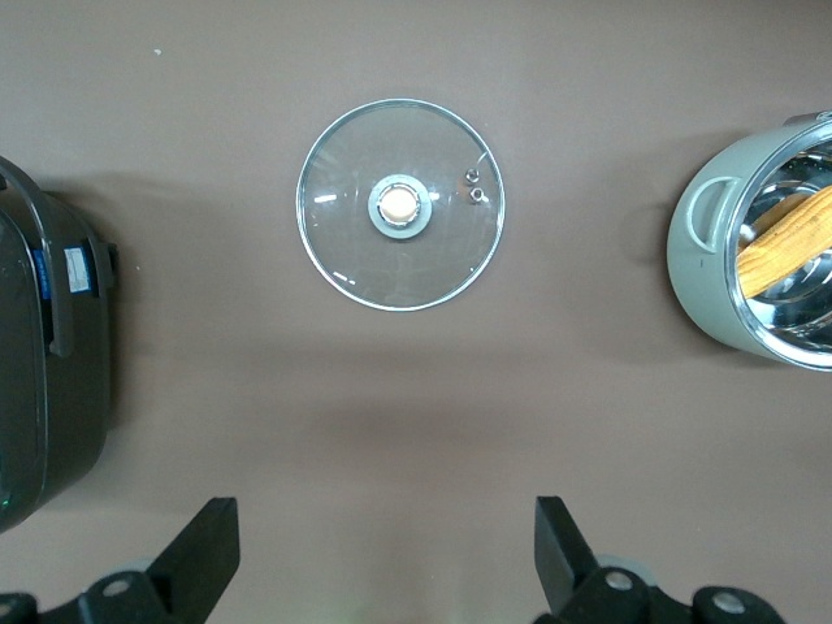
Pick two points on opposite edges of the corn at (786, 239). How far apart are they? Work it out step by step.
Physical size ≈ 5.1 cm
Opposite edges: (776, 224), (803, 264)
Apparent size = √((803 − 776)² + (264 − 224)²) = 48 px
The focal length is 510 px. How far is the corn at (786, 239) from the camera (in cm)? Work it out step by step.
Distance from the camera = focal length × physical size / apparent size = 510 × 5.1 / 48 = 54.2 cm
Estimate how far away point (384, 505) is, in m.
0.65
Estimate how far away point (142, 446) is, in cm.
63.4
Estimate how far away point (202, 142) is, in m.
0.58
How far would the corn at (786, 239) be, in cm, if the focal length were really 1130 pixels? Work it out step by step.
Distance from the camera = focal length × physical size / apparent size = 1130 × 5.1 / 48 = 120.1 cm
